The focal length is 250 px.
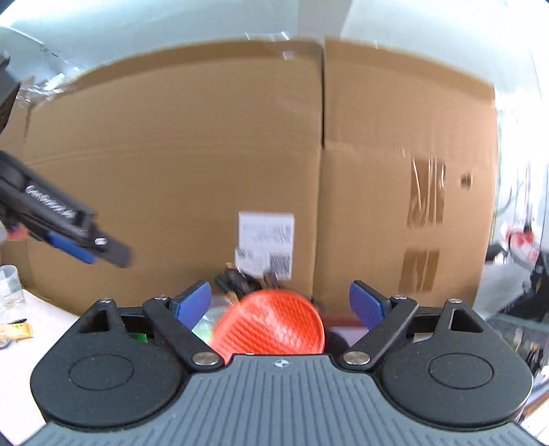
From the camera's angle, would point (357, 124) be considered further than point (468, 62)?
No

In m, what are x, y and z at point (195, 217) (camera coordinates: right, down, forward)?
(-0.122, -0.011, 0.371)

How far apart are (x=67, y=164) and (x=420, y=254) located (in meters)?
0.668

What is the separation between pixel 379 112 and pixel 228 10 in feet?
4.858

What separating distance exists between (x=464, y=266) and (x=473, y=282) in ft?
0.167

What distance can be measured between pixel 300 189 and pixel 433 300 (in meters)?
0.304

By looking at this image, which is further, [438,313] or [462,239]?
[462,239]

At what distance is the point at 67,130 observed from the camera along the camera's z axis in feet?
1.198

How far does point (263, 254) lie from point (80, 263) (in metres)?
0.385

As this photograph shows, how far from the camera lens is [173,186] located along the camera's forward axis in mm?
365

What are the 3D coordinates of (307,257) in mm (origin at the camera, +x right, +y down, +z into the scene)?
(42, 47, 372)

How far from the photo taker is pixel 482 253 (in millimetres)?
366

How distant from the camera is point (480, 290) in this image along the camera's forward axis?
39.6cm

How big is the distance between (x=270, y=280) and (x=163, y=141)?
0.869 feet

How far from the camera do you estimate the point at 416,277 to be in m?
0.374

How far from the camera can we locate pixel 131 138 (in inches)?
14.05

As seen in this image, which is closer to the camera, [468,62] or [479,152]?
[479,152]

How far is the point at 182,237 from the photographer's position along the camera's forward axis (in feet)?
1.242

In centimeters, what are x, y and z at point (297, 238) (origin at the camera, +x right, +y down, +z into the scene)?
(2.8, 2.0, 36.8)

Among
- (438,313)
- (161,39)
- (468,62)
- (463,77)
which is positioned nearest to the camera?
(438,313)

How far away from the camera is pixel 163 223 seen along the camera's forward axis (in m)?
0.377

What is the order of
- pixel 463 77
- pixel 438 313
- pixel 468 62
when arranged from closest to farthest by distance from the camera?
1. pixel 438 313
2. pixel 463 77
3. pixel 468 62

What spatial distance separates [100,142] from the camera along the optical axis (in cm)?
36.3
